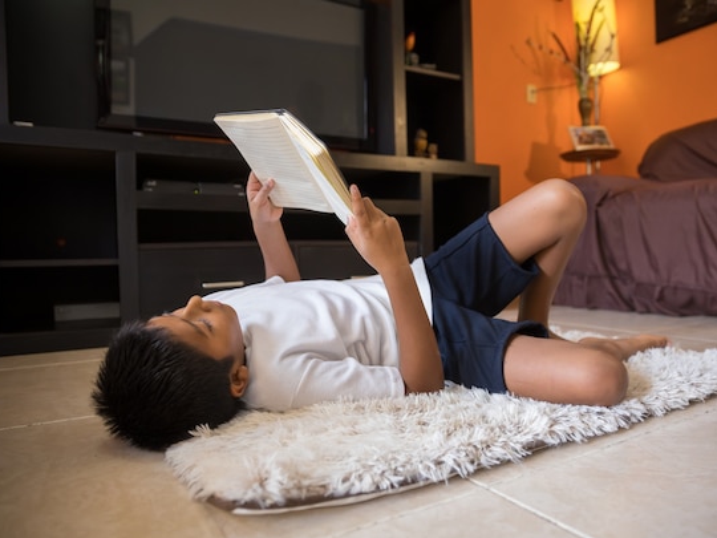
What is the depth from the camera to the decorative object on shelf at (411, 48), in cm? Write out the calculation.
Edge pixels: (411, 31), (414, 66)
Physical size parallel to the image plane ~ 14.6 cm
Size in pixels = sqrt((414 - 411)**2 + (66 - 31)**2) = 35 px
Focal length ~ 550 px
Distance = focal length * physical size / size in pixels = 550 * 14.6 / 35 = 229.4 cm
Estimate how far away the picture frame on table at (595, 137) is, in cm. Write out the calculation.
Edge pixels: (569, 128), (615, 148)
Physical size parallel to the image plane ~ 26.4 cm
Size in pixels = sqrt((615 - 569)**2 + (148 - 128)**2) = 50 px
Distance = focal length * physical size / size in pixels = 550 * 26.4 / 50 = 290.4 cm
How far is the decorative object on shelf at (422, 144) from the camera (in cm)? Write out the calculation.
Edge pixels: (421, 128), (420, 157)
Physical size parallel to the image plane ~ 12.6 cm
Size in pixels = sqrt((421 - 420)**2 + (157 - 128)**2) = 29 px
Distance = focal length * physical size / size in pixels = 550 * 12.6 / 29 = 239.0 cm
